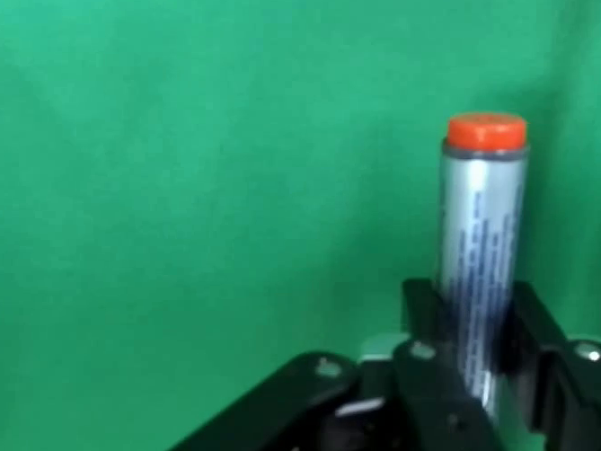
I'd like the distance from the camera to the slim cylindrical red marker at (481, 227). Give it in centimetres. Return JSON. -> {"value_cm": 14.5}
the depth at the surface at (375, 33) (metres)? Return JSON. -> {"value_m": 0.177}
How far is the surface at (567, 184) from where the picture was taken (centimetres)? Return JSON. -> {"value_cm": 18.7}
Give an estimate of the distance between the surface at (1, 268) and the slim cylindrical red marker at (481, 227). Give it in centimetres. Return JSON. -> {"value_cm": 14.5}
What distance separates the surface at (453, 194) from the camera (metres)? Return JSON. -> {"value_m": 0.146}
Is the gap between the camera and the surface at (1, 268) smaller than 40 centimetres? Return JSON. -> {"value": true}
